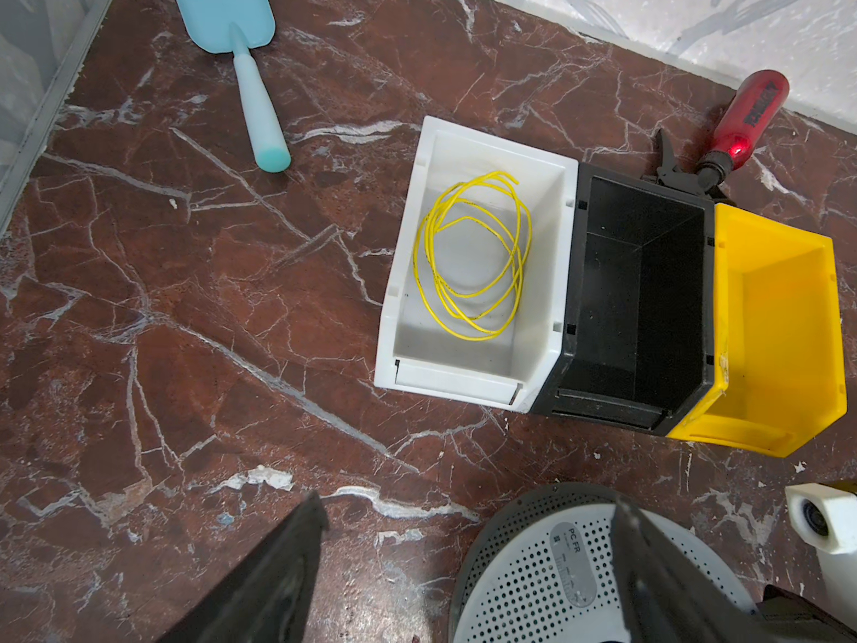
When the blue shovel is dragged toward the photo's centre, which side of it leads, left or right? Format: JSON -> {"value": "right"}
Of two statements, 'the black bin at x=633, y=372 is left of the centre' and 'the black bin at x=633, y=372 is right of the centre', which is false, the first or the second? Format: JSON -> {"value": "the first"}
